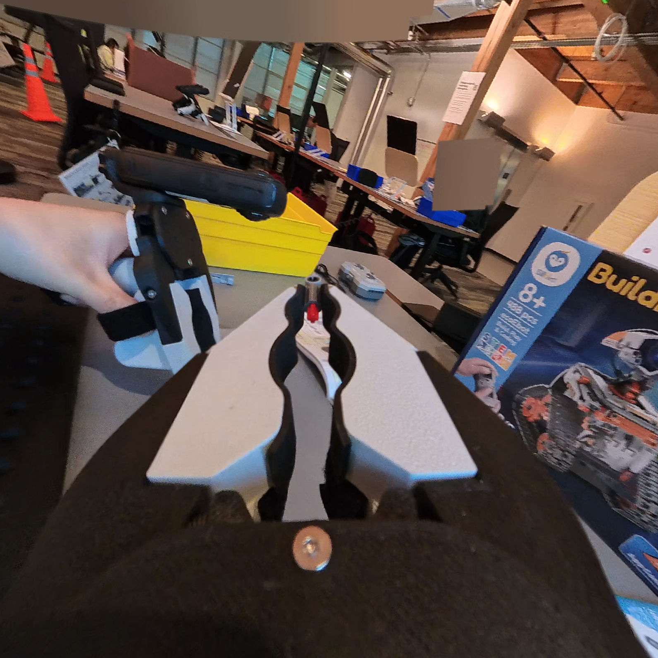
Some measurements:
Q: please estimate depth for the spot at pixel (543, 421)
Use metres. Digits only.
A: 0.366
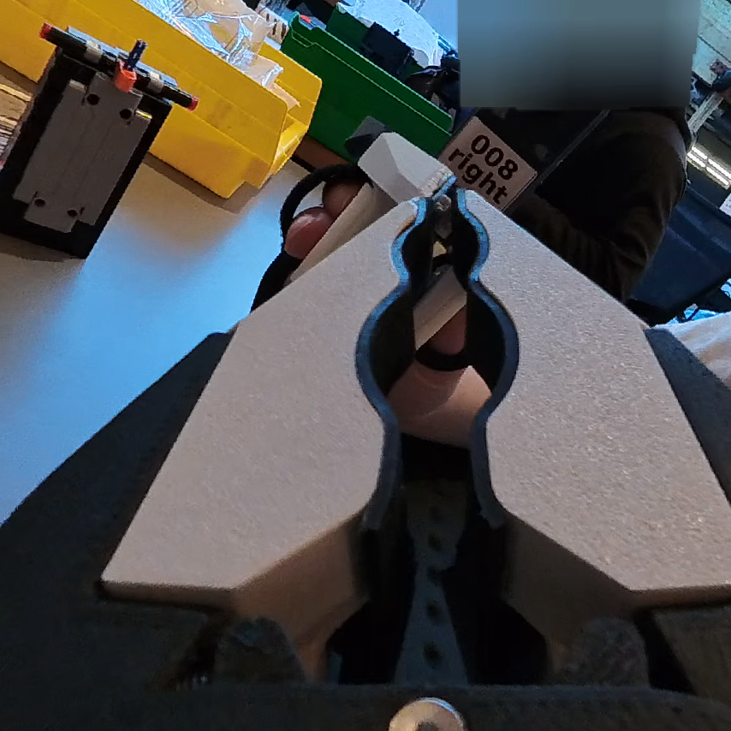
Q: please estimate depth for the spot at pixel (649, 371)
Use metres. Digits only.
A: 0.085
